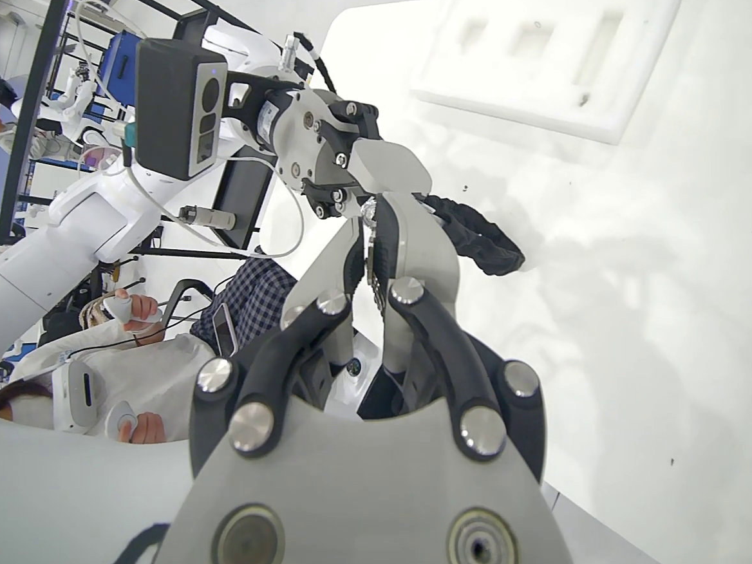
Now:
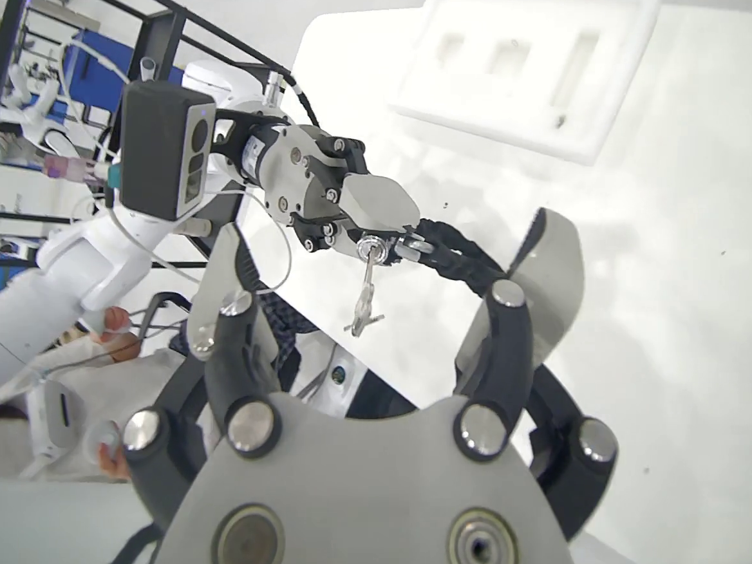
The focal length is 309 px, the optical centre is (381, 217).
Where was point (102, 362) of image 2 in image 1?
[127, 346]
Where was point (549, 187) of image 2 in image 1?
[572, 168]
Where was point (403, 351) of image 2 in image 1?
hidden
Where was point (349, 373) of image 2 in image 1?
[364, 365]
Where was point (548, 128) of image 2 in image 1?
[571, 106]
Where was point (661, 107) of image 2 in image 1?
[688, 85]
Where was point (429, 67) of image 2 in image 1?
[450, 53]
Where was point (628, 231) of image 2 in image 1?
[655, 211]
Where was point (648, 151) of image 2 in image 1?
[675, 130]
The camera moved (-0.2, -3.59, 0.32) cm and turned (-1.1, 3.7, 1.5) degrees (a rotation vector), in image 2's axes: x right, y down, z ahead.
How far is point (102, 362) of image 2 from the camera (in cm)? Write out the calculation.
Same point in image 1: (127, 346)
Lens distortion: too large to triangulate
Estimated depth ≈ 78.1 cm
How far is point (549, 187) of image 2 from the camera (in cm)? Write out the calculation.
Same point in image 1: (572, 168)
Lens distortion: small
Without the rotation = (572, 168) rotated by (1.1, -3.7, -1.5) degrees = (545, 159)
Disparity in y = 159 - 187 = -28 px
Pixels from centre = 159 - 217 = -58 px
Depth = (focal length * move down - pixels from centre * move ahead) / disparity = (309 * (-3.59) - (-58) * 0.32) / (-28) = (-1109.31 - (-18.56)) / (-28) = -1090.75 / (-28) = 39.0 cm
